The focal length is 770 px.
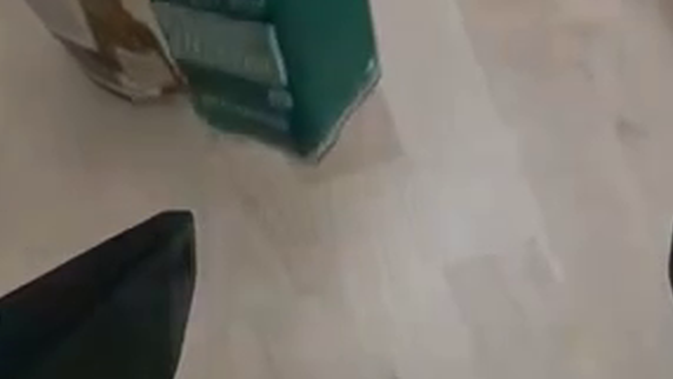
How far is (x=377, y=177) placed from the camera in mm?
339

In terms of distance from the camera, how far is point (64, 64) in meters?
0.354

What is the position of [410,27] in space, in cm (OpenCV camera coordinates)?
(3.5, -7.8, 35.6)

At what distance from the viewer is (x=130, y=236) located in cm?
9.6

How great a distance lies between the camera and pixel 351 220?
0.334m

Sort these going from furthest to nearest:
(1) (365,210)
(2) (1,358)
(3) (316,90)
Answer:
(1) (365,210), (3) (316,90), (2) (1,358)

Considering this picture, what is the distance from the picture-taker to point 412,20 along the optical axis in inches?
14.07

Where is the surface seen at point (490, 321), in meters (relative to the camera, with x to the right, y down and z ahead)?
(0.064, 0.054, 0.323)

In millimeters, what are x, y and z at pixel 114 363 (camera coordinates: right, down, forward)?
(-23, 18, 81)

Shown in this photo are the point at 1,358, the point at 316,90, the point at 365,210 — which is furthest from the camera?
the point at 365,210

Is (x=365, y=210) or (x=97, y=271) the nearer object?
(x=97, y=271)

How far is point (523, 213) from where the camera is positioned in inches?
13.14

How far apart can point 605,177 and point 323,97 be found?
0.597 feet

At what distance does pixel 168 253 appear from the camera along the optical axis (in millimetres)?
93

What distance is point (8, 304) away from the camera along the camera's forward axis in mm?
76

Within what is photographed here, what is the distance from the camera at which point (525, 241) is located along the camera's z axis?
1.084 feet

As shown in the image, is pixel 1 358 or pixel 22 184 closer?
pixel 1 358

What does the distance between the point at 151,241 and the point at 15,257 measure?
0.873 feet

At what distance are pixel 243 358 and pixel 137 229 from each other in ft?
0.761

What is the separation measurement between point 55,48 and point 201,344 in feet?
0.505

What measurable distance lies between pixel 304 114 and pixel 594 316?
0.597ft

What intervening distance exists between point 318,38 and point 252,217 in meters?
0.156

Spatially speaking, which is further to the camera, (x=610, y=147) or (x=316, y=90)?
(x=610, y=147)
